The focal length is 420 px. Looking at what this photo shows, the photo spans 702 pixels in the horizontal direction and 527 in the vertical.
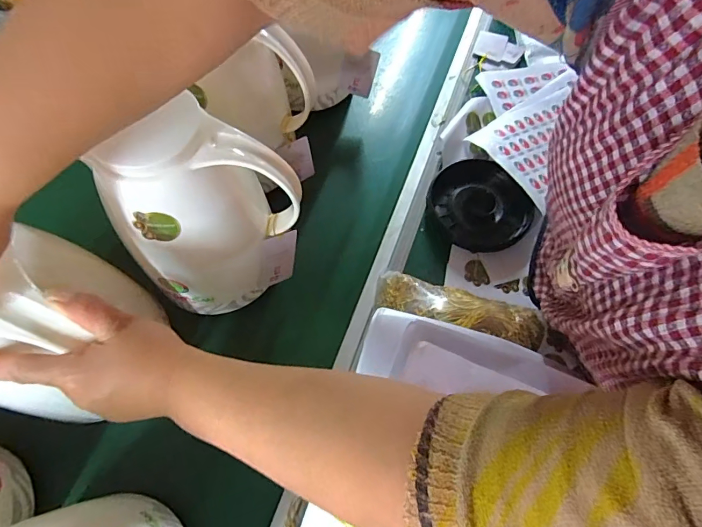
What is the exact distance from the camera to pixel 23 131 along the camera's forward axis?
0.756 feet

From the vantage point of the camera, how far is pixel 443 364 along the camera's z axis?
0.377 metres

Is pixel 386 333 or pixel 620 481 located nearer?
pixel 620 481

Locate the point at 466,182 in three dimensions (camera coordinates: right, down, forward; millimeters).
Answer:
(165, -116, 604)

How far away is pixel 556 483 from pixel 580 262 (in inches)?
5.36

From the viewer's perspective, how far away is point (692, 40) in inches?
7.50

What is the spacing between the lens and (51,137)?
0.781 ft

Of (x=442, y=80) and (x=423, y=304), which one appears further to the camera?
(x=442, y=80)

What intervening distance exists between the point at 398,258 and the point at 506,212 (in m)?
0.169

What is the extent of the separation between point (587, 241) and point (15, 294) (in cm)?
37.3

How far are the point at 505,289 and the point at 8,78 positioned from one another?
520mm

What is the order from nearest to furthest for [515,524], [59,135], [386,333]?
[515,524] → [59,135] → [386,333]

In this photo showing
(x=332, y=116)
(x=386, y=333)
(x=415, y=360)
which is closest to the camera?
(x=415, y=360)

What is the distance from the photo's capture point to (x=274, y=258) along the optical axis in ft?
1.591

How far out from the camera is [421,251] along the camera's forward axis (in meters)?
0.562

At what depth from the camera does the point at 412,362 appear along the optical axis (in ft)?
1.235

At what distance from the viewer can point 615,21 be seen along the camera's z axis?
213 mm

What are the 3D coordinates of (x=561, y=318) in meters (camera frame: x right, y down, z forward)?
(0.182, 0.047, 0.364)

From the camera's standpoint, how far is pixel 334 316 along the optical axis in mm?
532

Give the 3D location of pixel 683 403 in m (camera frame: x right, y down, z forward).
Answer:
(0.148, 0.062, 0.188)

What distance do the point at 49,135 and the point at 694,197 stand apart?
0.323 m

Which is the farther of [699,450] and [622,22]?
[622,22]

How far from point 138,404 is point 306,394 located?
13.3cm
